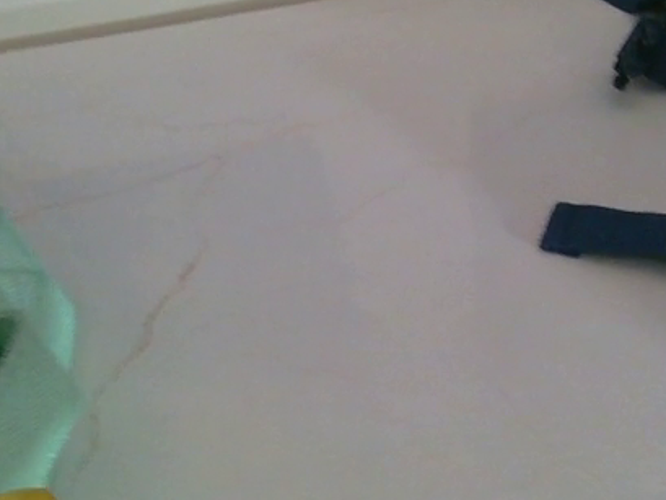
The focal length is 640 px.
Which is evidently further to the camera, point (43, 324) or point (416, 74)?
point (416, 74)

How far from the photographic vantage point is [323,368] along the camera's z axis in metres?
0.207

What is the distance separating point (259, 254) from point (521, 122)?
0.130 m

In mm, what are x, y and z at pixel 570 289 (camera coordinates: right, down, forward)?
(80, 13, 211)

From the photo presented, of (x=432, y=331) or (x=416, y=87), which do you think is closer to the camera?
(x=432, y=331)

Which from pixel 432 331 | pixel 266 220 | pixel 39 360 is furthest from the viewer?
pixel 266 220

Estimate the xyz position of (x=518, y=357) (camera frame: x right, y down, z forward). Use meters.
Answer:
(0.058, 0.034, 0.196)

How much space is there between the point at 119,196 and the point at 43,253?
4.1 cm

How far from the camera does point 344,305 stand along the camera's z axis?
8.84 inches

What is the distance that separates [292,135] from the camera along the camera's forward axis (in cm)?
30.6

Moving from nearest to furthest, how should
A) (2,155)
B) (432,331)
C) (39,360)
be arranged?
(39,360) < (432,331) < (2,155)

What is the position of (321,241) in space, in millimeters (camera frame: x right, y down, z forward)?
(-4, -3, 250)

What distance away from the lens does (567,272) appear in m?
0.217

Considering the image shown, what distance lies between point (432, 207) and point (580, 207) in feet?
0.184

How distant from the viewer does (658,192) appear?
0.235 metres

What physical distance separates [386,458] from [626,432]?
0.068 m

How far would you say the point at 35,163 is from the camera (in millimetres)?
330

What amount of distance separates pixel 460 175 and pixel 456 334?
0.082 m

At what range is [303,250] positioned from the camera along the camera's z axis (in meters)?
0.249

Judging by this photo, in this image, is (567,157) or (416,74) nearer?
(567,157)

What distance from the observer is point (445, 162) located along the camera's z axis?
0.891ft

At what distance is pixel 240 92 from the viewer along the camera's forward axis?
0.345 m

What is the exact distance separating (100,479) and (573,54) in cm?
27.9
